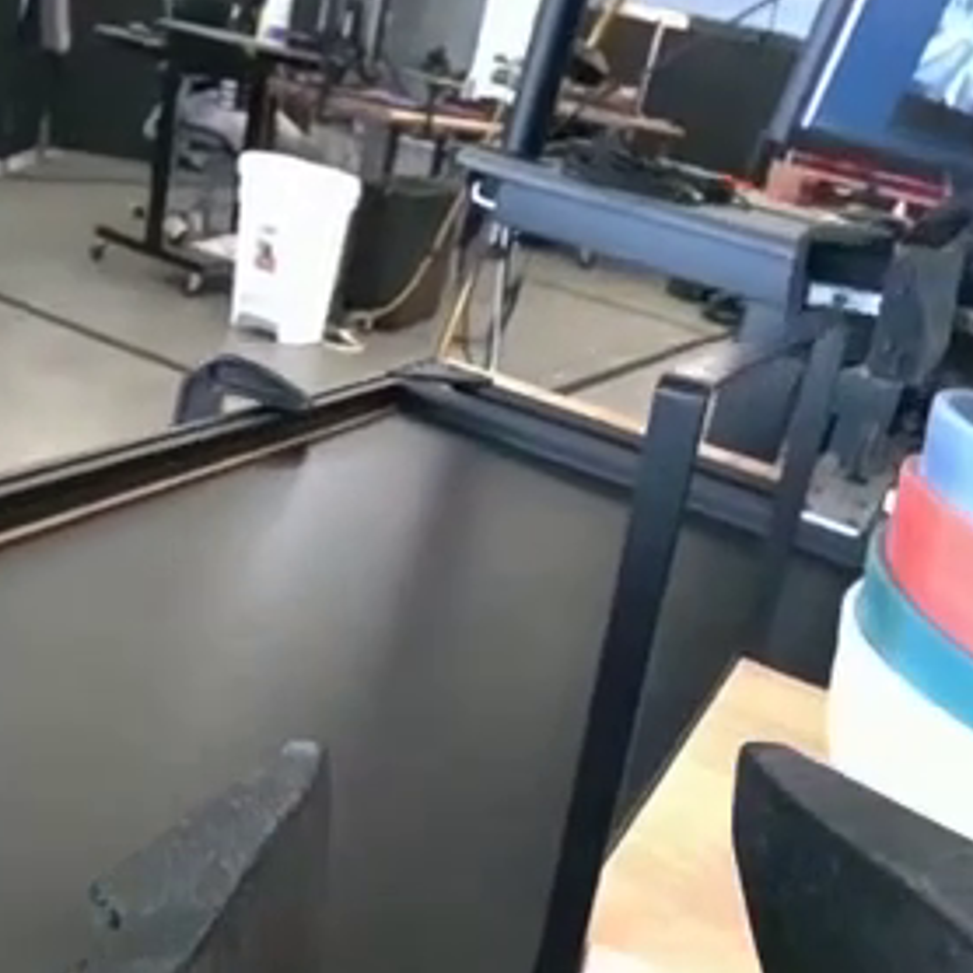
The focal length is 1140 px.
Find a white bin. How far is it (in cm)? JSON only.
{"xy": [295, 246], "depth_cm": 436.1}
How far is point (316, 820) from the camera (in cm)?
9.4
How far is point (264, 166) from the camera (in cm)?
429.2
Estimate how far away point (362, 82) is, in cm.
512.8
